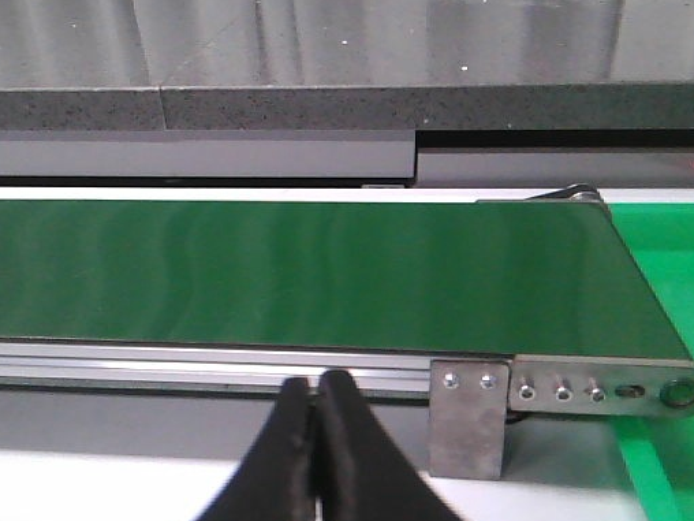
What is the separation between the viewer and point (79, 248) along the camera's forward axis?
1.255 ft

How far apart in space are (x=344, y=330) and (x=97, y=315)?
0.403ft

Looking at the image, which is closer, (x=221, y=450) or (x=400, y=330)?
(x=400, y=330)

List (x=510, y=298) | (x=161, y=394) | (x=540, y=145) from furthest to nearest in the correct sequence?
(x=540, y=145) → (x=161, y=394) → (x=510, y=298)

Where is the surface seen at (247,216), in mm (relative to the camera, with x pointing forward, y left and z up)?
(407, 61, 27)

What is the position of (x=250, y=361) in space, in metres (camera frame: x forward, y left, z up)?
(0.303, 0.044, -0.046)

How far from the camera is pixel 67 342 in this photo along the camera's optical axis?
310 millimetres

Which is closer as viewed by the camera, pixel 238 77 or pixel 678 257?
pixel 678 257

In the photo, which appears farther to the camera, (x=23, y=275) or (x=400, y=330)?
(x=23, y=275)

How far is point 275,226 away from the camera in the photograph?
15.59 inches

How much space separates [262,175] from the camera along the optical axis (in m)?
0.605

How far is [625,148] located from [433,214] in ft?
0.801

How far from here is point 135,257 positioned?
14.62 inches

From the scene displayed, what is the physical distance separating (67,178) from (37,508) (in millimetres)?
392

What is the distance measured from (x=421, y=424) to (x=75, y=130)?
1.402ft

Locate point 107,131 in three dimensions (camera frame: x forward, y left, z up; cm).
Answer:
(60.4, 22.0, 11.8)

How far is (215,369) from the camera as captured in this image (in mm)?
306

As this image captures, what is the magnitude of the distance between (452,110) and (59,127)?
34.6 cm

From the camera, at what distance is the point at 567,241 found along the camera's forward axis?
1.214 ft

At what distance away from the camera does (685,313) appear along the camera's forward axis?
419 millimetres

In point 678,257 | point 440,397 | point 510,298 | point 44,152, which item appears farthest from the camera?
point 44,152

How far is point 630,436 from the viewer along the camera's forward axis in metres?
0.298

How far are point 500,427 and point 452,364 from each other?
3.8 centimetres
